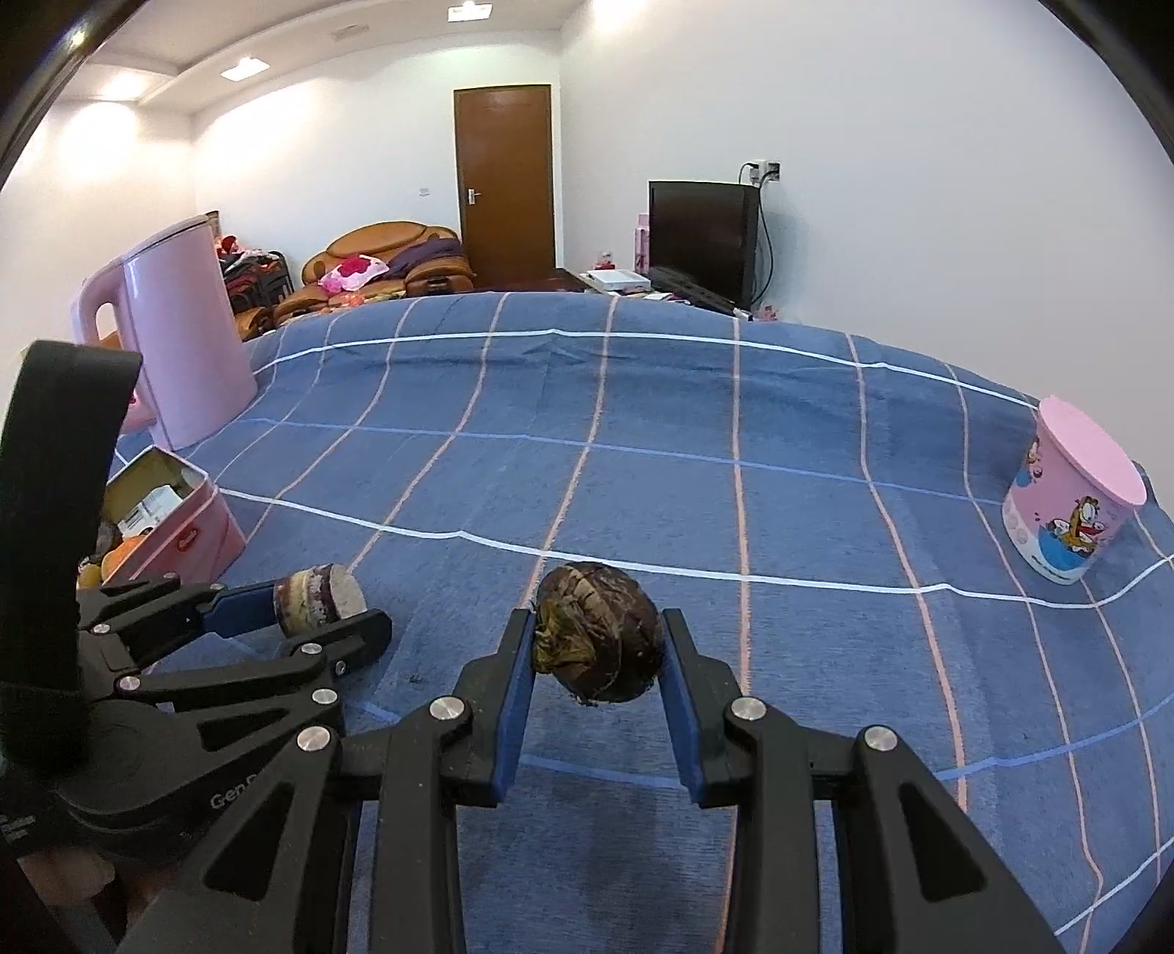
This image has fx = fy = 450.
Query: Length of the straight line joining the pink tin box @ (205,528) and the dark brown round fruit @ (596,634)? Roughly is fine.
Result: 0.22 m
Query: Find the true width of the dark brown round fruit @ (596,634). Roughly is fine.
Result: 0.03 m
